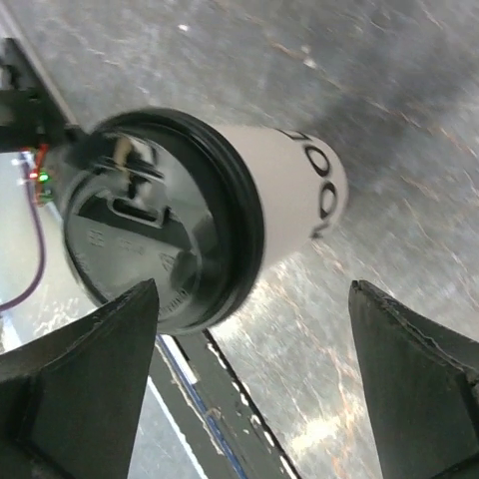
Tell the distance of the fingers tips to the cup. Tell me briefly. Answer: Estimated at 3.7 centimetres.
How should I move, left or right, to get my gripper in line with the black lid? Tell me briefly. Answer: Left.
How far should I advance the hand so its fingertips are level with the black lid? Tell me briefly. Answer: Around 1.8 centimetres forward.
